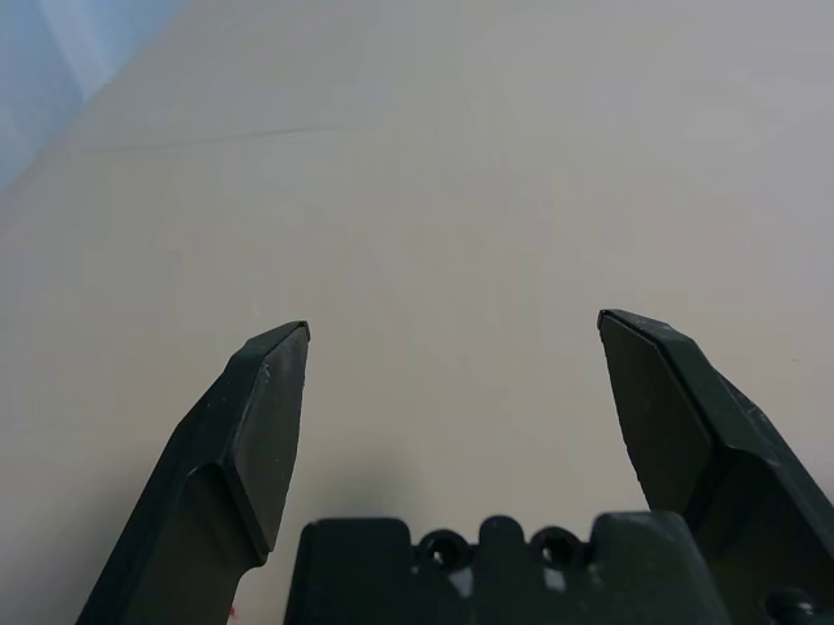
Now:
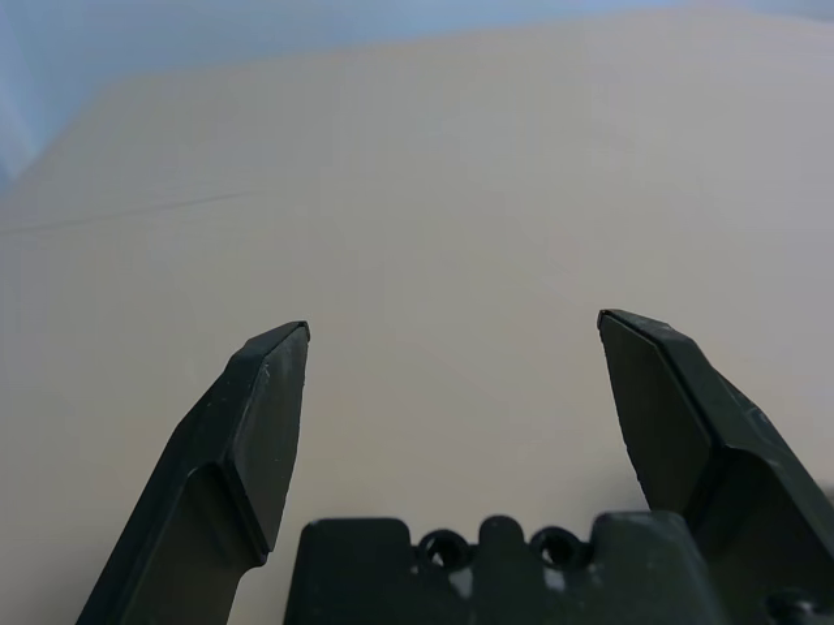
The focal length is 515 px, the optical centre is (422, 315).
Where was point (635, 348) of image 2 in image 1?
on the gripper
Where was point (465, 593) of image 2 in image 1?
on the gripper
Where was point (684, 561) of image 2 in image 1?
on the gripper
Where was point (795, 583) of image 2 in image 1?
on the gripper
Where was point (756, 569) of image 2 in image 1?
on the gripper
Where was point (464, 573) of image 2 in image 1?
on the gripper
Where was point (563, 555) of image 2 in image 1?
on the gripper
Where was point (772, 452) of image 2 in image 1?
on the gripper
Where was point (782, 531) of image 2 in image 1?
on the gripper
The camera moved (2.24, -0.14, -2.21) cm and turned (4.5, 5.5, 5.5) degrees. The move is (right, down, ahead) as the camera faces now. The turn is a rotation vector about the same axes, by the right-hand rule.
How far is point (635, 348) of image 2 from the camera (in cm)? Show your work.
In image 1: it moves with the camera, so can't triangulate
Estimated depth ≈ 10.5 cm
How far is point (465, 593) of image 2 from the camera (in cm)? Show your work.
In image 1: it moves with the camera, so can't triangulate
Estimated depth ≈ 5.4 cm
